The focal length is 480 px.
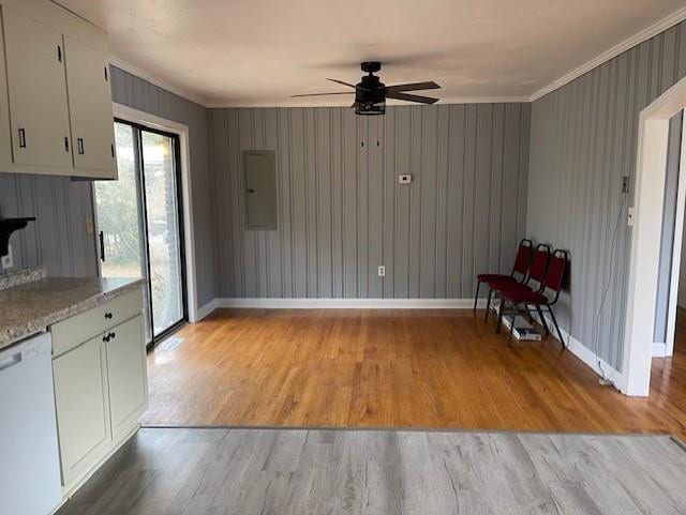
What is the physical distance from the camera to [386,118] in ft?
17.9

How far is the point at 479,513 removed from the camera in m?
2.10

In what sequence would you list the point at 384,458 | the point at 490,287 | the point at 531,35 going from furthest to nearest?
1. the point at 490,287
2. the point at 531,35
3. the point at 384,458

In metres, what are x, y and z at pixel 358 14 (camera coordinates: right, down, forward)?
(0.09, -1.38, 2.71)

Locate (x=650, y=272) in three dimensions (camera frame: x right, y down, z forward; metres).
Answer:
(2.02, 0.10, 3.13)

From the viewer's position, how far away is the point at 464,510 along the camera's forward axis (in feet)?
6.95

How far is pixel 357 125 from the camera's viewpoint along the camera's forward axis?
5.49 meters

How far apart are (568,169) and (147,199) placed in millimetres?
3802

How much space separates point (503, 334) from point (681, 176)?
202 centimetres

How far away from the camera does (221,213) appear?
5.72 metres

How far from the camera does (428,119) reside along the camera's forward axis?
543 centimetres

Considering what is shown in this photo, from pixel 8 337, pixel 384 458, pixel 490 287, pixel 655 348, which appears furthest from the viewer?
pixel 490 287

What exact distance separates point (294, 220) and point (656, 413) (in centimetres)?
395

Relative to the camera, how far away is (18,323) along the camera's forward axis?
72.2 inches

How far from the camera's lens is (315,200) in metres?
5.62

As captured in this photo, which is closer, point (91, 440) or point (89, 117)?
point (91, 440)

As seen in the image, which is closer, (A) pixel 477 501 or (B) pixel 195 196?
(A) pixel 477 501

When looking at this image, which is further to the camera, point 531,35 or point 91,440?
point 531,35

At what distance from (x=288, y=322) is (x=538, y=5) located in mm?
3735

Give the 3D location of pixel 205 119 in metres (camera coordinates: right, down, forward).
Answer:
(-1.59, -1.60, 5.50)

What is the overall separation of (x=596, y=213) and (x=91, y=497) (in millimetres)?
3813

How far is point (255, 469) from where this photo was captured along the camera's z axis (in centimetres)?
244

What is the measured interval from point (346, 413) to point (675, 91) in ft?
8.97
